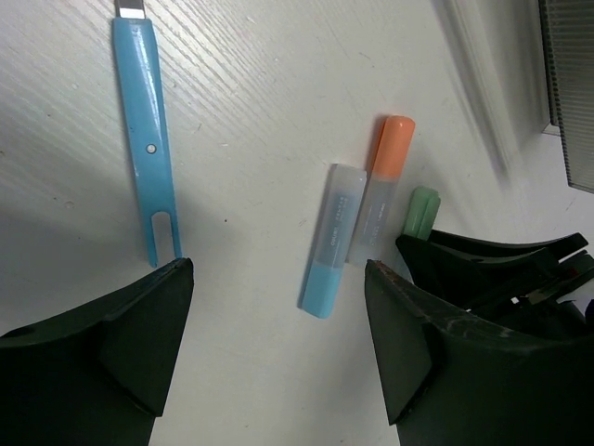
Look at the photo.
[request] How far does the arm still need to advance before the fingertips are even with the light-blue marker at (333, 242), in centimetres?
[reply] 7.6 cm
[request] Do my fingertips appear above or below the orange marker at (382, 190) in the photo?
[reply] Below
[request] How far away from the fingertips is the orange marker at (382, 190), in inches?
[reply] 5.8 in
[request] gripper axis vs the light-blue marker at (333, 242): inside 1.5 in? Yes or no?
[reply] No
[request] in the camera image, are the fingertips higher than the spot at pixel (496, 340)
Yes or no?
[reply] Yes
